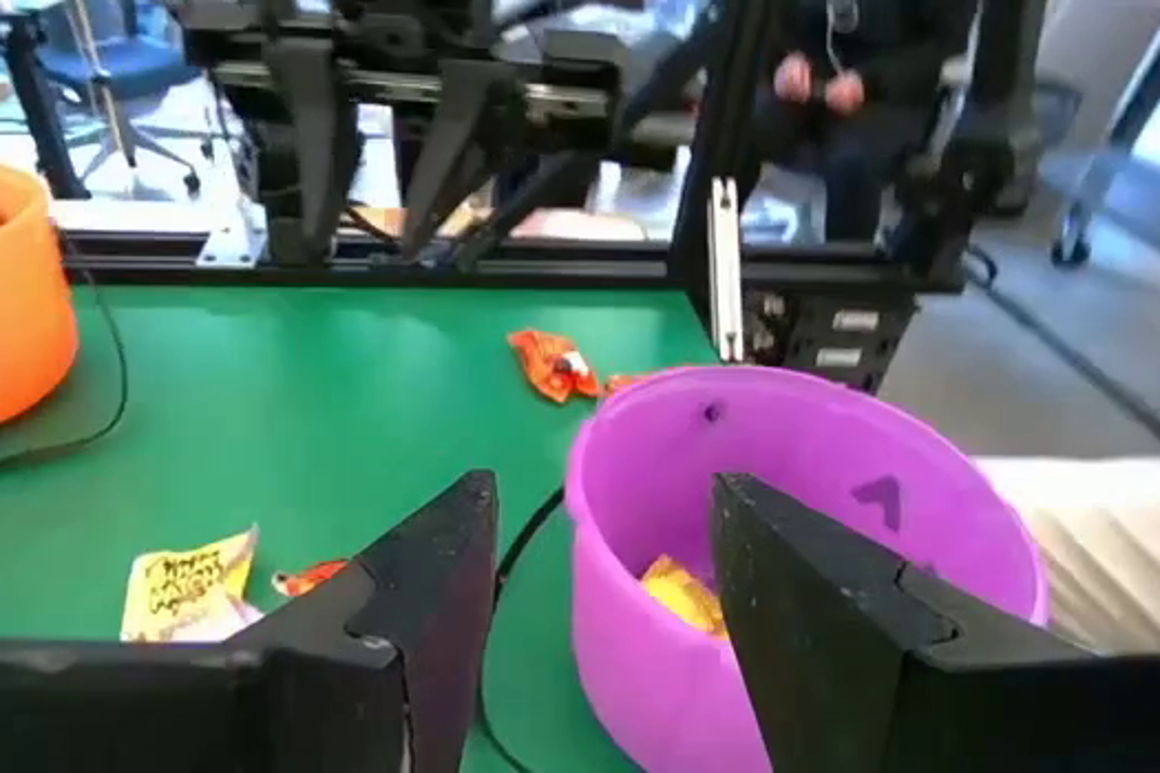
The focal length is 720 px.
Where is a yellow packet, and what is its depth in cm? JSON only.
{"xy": [182, 586], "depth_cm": 36.2}
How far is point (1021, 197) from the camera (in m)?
0.644
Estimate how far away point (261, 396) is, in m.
0.513
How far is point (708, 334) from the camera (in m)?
0.625
